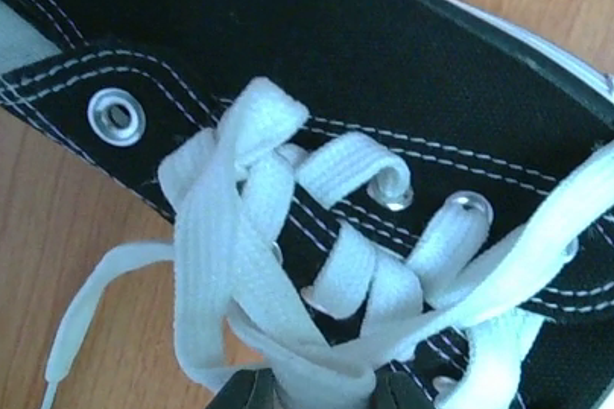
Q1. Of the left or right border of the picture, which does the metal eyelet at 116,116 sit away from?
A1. right

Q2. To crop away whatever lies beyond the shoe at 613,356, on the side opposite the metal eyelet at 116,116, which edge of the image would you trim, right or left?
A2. right

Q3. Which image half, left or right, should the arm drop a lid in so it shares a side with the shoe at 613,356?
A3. right

